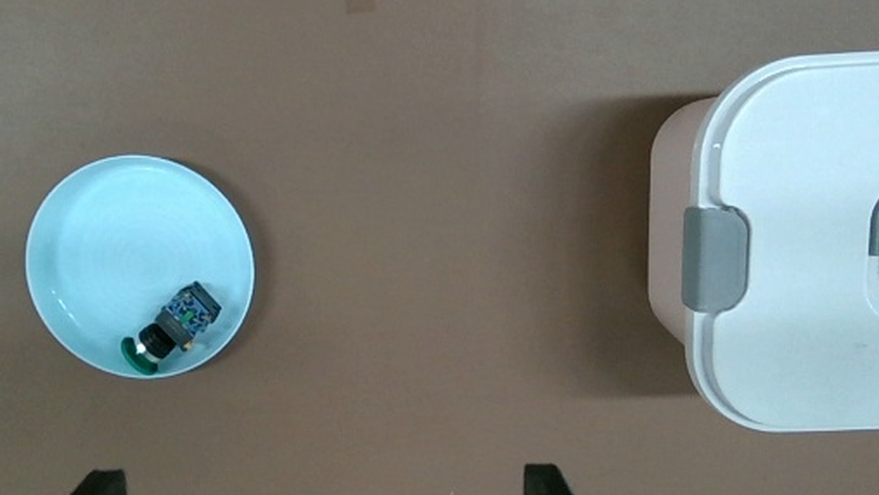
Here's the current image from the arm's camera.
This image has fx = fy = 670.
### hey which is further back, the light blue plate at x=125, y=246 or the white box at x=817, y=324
the light blue plate

